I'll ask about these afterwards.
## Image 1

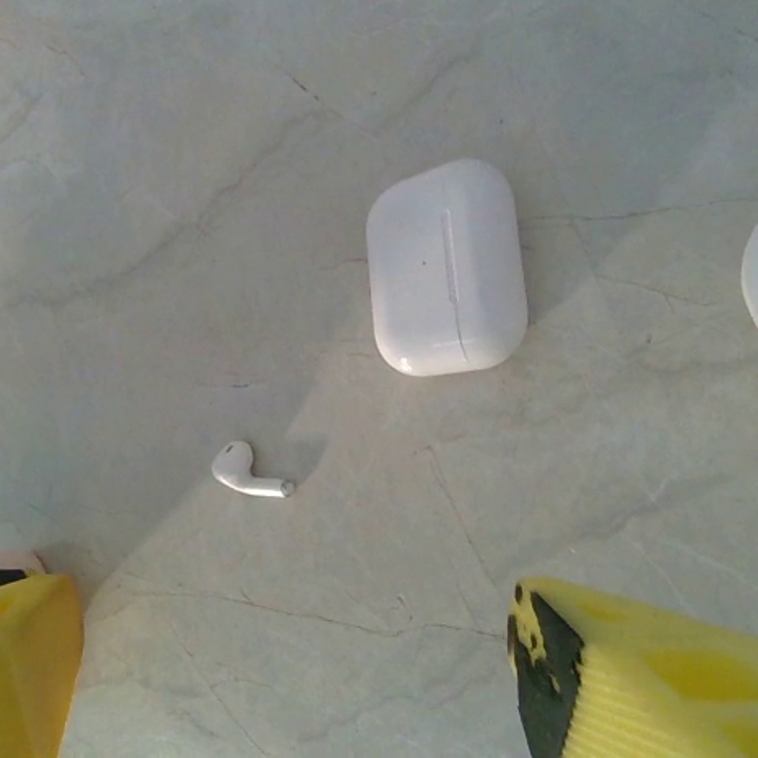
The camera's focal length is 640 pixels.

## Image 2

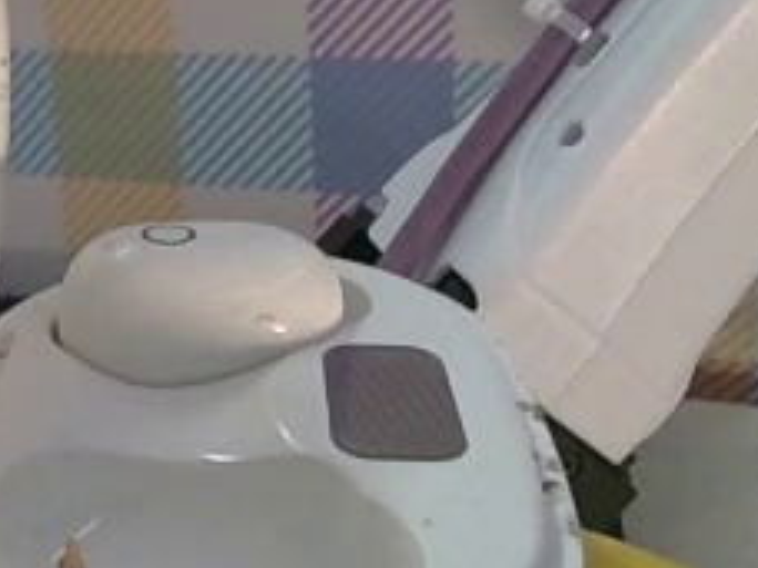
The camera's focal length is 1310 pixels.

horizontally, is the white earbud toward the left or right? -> left
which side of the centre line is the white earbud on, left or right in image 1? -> left
